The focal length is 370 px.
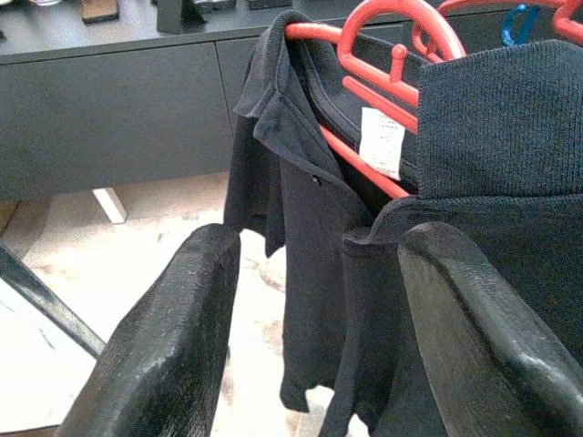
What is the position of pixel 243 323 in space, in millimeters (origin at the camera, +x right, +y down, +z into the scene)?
(-111, 240, 839)

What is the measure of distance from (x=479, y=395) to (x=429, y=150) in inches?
3.02

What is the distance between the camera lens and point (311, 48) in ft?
0.734

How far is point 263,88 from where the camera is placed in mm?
218

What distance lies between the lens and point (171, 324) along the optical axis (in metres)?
0.060

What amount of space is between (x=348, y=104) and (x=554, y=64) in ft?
0.422

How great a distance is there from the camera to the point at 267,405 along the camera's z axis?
2.378ft

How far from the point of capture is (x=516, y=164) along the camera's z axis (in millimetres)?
107

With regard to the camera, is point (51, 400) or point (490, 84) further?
point (51, 400)

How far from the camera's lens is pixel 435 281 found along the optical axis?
0.252 ft

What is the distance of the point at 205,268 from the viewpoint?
72 mm

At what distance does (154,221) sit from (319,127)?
2.941ft

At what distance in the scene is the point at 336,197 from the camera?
0.762ft

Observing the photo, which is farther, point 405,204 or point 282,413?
point 282,413

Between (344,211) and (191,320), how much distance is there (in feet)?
0.594

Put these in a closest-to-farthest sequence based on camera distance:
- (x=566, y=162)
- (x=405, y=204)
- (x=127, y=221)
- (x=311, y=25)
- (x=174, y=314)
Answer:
1. (x=174, y=314)
2. (x=566, y=162)
3. (x=405, y=204)
4. (x=311, y=25)
5. (x=127, y=221)

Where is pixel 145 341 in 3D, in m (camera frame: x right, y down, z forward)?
(-0.023, 0.019, 0.057)

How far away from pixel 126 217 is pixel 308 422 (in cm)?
73.0

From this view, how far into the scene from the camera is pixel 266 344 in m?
0.810

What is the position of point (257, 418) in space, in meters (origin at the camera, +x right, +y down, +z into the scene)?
(-0.067, 0.390, 0.712)

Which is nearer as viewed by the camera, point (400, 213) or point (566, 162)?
point (566, 162)

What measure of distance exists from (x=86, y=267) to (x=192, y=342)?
3.363 ft

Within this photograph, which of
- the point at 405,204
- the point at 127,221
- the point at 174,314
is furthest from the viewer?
the point at 127,221
